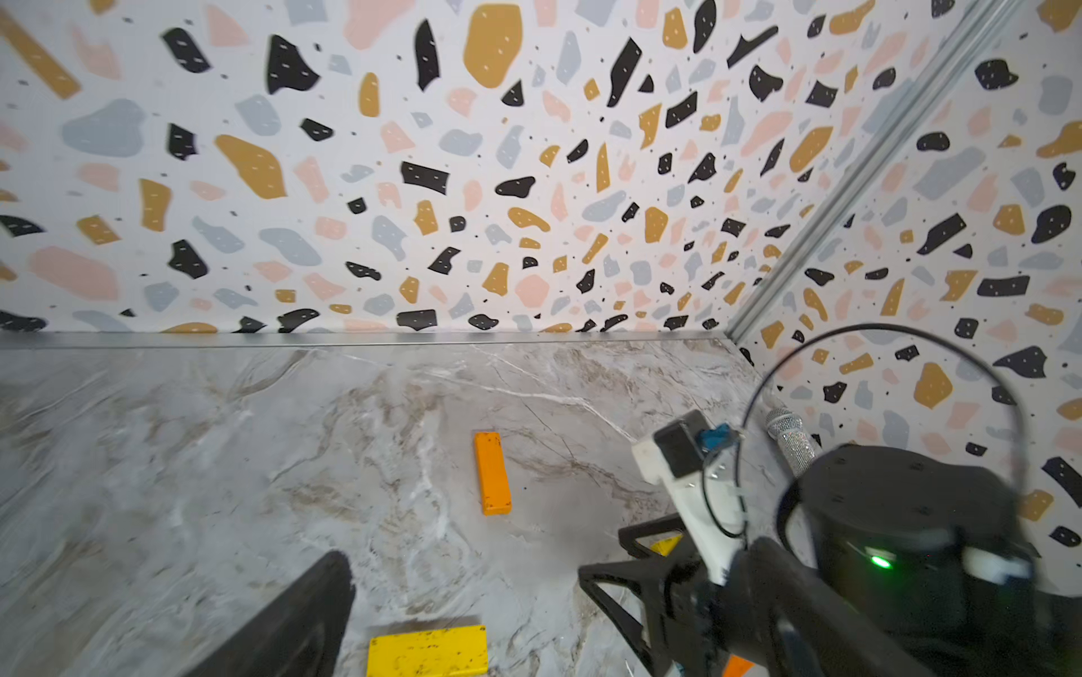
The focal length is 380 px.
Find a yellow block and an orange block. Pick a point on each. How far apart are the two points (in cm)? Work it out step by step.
Yellow block: at (437, 652), depth ≈ 29.6 cm
Orange block: at (486, 440), depth ≈ 43.3 cm
Difference in the image plane ≈ 12.6 cm
Depth difference = 43.3 − 29.6 = 13.7 cm
Straight-line distance = √(difference in the image plane² + depth difference²) = √(12.6² + 13.7²) = 18.6 cm
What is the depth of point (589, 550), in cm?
39.5
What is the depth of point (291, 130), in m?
0.35
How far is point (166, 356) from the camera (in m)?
0.40
